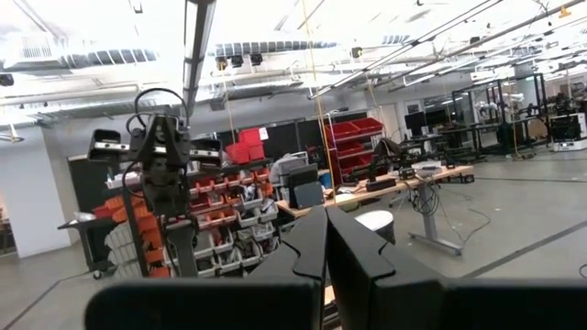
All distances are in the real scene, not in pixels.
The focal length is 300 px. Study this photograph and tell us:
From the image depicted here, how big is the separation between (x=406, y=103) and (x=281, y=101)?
7.763ft

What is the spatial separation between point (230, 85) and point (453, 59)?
4080mm

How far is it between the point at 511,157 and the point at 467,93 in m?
1.583

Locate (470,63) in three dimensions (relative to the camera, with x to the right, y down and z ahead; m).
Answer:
(3.267, -1.927, 5.478)

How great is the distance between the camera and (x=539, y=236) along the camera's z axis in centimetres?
272.8

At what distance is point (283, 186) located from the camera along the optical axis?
2652mm

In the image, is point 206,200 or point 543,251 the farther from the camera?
point 543,251

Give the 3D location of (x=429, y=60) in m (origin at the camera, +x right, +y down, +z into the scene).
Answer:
(2.434, -1.915, 5.318)

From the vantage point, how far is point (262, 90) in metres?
5.133

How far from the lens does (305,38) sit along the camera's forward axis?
14.001ft

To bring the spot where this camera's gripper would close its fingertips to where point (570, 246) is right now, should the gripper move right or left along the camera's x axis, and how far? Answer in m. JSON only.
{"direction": "right", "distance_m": 2.320}

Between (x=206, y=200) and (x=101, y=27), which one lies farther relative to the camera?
(x=101, y=27)

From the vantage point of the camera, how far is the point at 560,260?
2.298 m

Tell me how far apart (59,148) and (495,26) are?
7.666 m

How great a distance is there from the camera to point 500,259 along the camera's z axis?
98.04 inches

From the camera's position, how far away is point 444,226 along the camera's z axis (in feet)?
11.277

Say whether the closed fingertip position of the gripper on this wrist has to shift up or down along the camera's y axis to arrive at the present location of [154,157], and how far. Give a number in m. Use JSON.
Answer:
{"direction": "up", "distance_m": 0.033}

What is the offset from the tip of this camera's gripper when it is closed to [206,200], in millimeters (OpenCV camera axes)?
(-678, 235, 2132)

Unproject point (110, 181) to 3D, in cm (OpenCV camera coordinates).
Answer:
(-150.9, 11.6, 240.4)

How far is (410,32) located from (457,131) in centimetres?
211.5

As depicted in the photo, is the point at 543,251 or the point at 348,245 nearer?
the point at 348,245

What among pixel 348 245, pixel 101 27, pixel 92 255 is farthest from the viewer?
pixel 92 255

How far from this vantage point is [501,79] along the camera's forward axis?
557.5 cm

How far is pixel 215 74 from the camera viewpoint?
476.6 centimetres

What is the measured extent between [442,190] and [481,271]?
278.5 centimetres

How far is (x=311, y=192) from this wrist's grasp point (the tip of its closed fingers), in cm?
233.3

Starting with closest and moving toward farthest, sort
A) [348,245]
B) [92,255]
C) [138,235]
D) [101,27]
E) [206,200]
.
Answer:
[348,245], [206,200], [138,235], [101,27], [92,255]
